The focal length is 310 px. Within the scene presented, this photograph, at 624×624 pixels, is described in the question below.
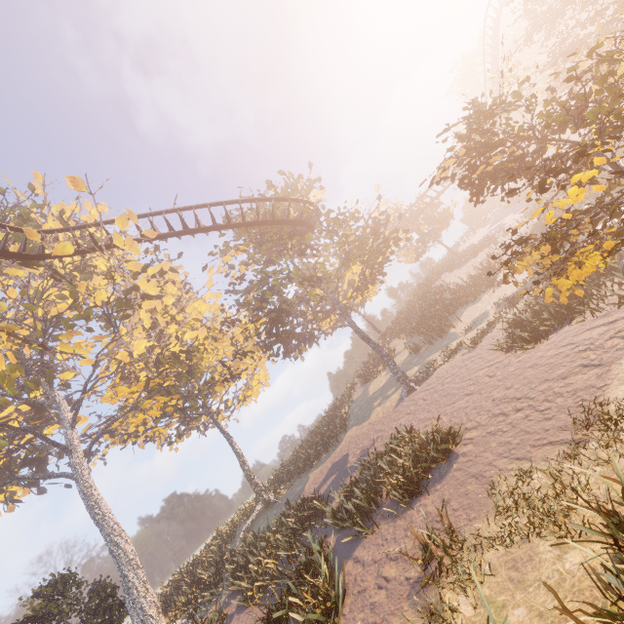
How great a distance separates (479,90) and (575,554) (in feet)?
249

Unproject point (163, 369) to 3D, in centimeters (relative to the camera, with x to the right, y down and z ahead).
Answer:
(-1037, 398, 2175)

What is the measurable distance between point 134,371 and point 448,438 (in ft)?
95.7

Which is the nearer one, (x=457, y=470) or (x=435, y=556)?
(x=435, y=556)

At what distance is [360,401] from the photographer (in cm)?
3012

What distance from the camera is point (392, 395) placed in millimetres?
23953

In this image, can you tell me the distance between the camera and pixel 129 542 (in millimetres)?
17828

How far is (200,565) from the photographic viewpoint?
21672mm

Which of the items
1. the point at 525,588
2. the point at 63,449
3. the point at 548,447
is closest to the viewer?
the point at 525,588

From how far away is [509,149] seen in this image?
22.7 feet

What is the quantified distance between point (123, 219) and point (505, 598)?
20785mm

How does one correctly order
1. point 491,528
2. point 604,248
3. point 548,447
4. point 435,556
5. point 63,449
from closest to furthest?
point 604,248, point 491,528, point 435,556, point 548,447, point 63,449

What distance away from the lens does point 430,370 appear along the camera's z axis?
20.8m

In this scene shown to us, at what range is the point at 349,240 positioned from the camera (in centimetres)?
2214

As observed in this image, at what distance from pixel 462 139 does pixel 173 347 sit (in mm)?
22621

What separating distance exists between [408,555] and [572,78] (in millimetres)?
10461

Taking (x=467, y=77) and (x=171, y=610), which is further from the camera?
(x=467, y=77)

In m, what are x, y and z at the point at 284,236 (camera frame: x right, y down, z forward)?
(-2.07, -5.63, 23.23)

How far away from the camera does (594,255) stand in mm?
6188

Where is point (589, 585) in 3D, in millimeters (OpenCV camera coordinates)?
(4358, 4297, 4902)

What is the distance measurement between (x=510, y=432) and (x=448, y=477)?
7.70 ft

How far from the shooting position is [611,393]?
319 inches

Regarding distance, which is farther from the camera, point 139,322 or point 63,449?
point 139,322
